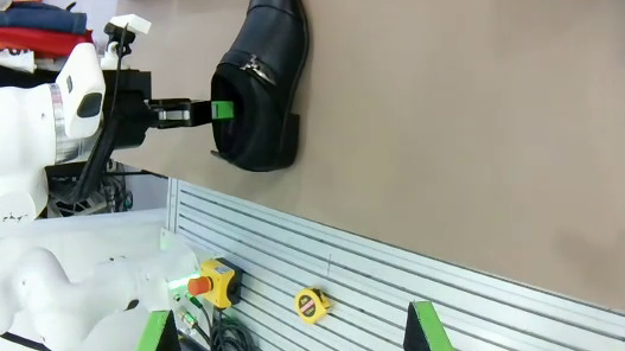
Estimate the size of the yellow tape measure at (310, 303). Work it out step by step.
True size ~ 5.5 cm
Edges: (302, 291), (320, 318)
Size in pixels = sqrt((320 - 302)**2 + (318 - 291)**2) = 32 px
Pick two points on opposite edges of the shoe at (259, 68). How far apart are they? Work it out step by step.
True size ~ 10.3 cm
Edges: (218, 64), (300, 73)
Size in pixels = sqrt((300 - 218)**2 + (73 - 64)**2) = 82 px
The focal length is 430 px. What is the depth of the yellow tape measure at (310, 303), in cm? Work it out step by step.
Depth = focal length * true size / size in pixels = 430 * 5.5 / 32 = 73.9 cm
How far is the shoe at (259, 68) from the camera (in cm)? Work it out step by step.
Depth = focal length * true size / size in pixels = 430 * 10.3 / 82 = 54.0 cm
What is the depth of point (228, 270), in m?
0.860
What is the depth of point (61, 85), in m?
0.397
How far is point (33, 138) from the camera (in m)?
0.376
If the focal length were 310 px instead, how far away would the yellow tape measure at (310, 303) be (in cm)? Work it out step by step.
Depth = focal length * true size / size in pixels = 310 * 5.5 / 32 = 53.3 cm
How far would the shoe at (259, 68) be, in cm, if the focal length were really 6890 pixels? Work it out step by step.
Depth = focal length * true size / size in pixels = 6890 * 10.3 / 82 = 865.5 cm
